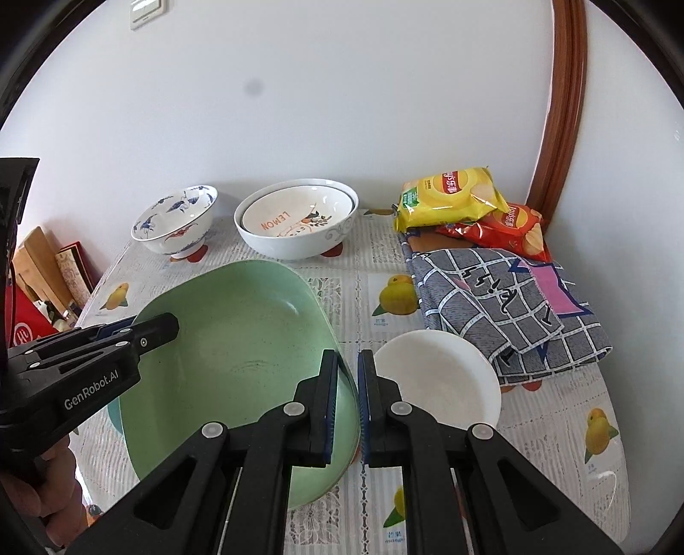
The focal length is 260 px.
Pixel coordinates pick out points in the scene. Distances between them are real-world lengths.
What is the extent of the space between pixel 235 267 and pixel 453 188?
0.355 m

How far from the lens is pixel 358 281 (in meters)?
0.356

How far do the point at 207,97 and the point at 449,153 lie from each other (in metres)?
0.481

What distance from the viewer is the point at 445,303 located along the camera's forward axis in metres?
0.270

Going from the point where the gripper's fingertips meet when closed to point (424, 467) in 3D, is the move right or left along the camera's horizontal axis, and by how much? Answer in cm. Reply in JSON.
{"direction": "right", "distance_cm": 1.7}

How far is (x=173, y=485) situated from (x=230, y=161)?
53.1 centimetres

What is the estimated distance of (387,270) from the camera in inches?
14.94

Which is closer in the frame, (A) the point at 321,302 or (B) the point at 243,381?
(B) the point at 243,381

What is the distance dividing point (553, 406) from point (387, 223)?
401mm

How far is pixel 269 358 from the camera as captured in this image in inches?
5.97

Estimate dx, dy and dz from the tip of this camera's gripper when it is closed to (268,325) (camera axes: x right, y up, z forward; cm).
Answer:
(-5.1, 1.5, 3.1)

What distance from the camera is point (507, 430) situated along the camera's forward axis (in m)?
0.213

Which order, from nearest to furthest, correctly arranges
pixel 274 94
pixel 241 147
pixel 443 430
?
pixel 443 430 < pixel 274 94 < pixel 241 147

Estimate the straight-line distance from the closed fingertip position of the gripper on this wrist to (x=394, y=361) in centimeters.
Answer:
11.1

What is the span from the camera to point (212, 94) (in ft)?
1.094

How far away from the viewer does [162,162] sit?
0.408 m

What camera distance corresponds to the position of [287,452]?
0.204 feet

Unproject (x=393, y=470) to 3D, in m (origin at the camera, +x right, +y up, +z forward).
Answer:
(0.042, -0.166, 0.200)

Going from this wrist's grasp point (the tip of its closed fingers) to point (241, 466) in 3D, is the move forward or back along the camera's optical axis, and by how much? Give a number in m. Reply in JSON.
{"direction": "back", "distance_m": 0.067}

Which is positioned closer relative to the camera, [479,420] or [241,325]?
[241,325]

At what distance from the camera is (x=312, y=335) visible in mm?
155

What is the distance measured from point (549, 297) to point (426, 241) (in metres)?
0.215

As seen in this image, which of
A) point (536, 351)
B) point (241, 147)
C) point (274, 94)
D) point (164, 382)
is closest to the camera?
point (164, 382)

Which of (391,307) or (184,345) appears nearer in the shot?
(184,345)

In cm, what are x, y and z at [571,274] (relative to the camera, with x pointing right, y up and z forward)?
(48.8, 3.7, 42.2)

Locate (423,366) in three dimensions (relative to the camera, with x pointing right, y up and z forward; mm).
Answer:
(72, -73, 238)

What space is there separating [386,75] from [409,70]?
0.143ft
